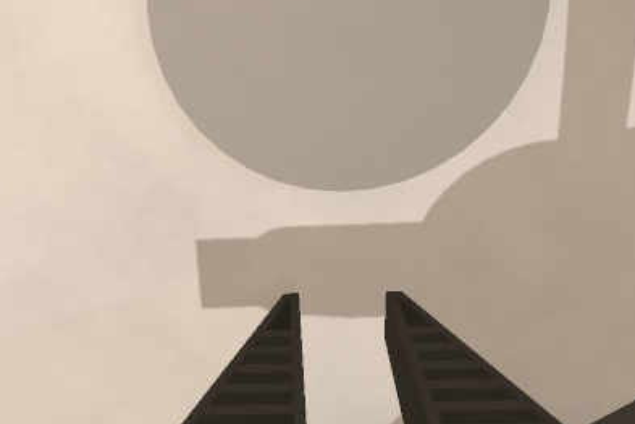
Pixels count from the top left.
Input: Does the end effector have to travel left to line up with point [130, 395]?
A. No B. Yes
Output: B
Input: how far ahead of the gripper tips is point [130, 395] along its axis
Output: 0.022 m
